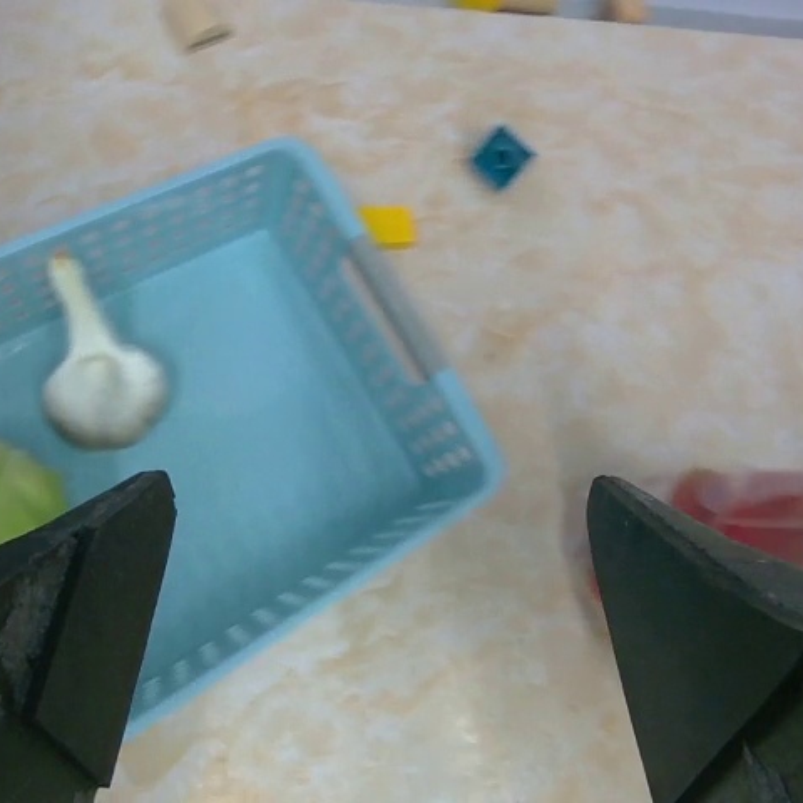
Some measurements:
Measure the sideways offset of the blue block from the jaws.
Right: 8.4 centimetres.
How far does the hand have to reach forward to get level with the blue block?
35.3 centimetres.
